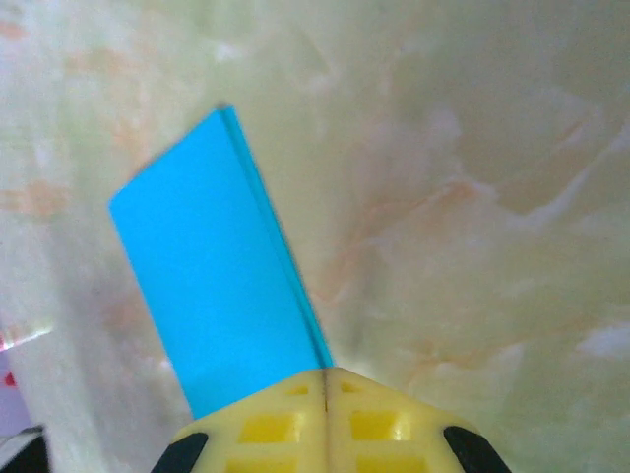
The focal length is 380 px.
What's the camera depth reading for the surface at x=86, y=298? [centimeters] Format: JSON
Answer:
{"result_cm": 23.7}
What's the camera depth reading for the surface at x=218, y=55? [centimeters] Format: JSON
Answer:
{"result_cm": 10.7}
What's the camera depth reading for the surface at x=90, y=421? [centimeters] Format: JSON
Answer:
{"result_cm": 31.3}
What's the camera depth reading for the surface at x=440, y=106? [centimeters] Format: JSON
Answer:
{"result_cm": 7.2}
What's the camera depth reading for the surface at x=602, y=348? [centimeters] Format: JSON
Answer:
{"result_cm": 6.4}
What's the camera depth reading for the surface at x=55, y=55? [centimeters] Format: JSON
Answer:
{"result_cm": 17.7}
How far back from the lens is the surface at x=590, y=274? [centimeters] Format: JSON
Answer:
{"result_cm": 6.3}
